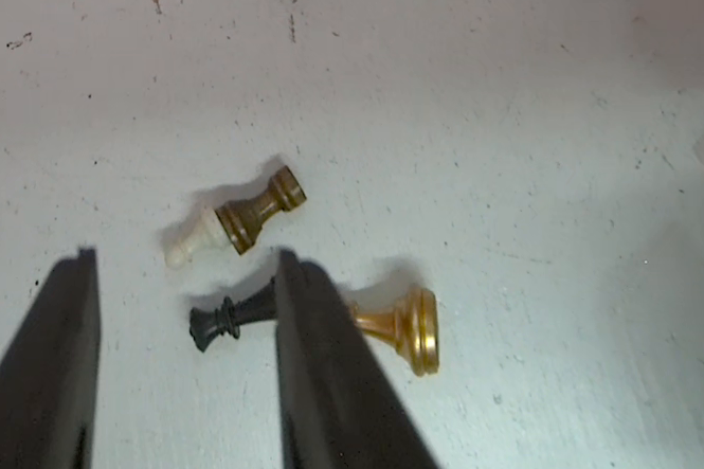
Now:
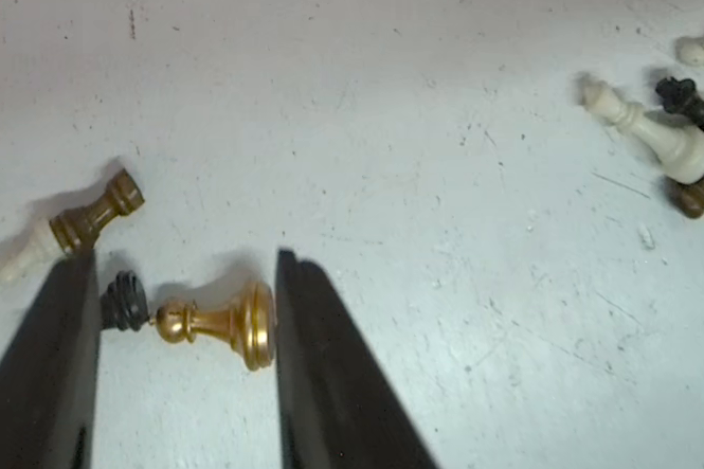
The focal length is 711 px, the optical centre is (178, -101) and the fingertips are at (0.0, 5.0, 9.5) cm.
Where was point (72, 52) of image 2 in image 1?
[235, 51]
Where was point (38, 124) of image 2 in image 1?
[202, 118]
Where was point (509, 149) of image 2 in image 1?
[690, 176]
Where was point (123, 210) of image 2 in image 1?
[286, 205]
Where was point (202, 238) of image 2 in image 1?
[363, 241]
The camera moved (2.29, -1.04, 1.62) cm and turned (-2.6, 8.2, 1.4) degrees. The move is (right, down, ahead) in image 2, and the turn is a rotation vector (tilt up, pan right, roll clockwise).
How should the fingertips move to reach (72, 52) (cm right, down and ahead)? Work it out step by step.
Match in image 1: (235, 51)
Lens distortion: small
With the camera's turn undone = (235, 51) rotated by (2.6, -8.2, -1.4) degrees = (136, 17)
Shift in x = 136 - 72 = 64 px
Pixels from centre = 136 - 178 = -42 px
Depth = (focal length × move right - pixels from centre × move ahead) / shift = (711 × 2.29 - (-42) × 1.62) / 64 = (1628.19 - (-68.04)) / 64 = 1696.23 / 64 = 26.5 cm
Right of the camera ≈ -4.0 cm
Down from the camera ≈ 5.4 cm
From the fingertips = (right, down, depth) - fingertips = (-4.0, 5.4, 26.5) - (0.0, 5.0, 9.5) = (-4.0, 0.4, 17.0) cm
Between the fingers? no
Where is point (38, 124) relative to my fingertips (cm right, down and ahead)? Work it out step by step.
Match in image 1: (202, 118)
Lens distortion: small
With the camera's turn undone = (202, 118) rotated by (2.6, -8.2, -1.4) degrees = (105, 85)
Shift in x = 105 - 38 = 67 px
Pixels from centre = 105 - 178 = -73 px
Depth = (focal length × move right - pixels from centre × move ahead) / shift = (711 × 2.29 - (-73) × 1.62) / 67 = (1628.19 - (-118.26)) / 67 = 1746.45 / 67 = 26.1 cm
Right of the camera ≈ -5.2 cm
Down from the camera ≈ 7.7 cm
From the fingertips = (right, down, depth) - fingertips = (-5.2, 7.7, 26.1) - (0.0, 5.0, 9.5) = (-5.2, 2.7, 16.6) cm
Between the fingers? no
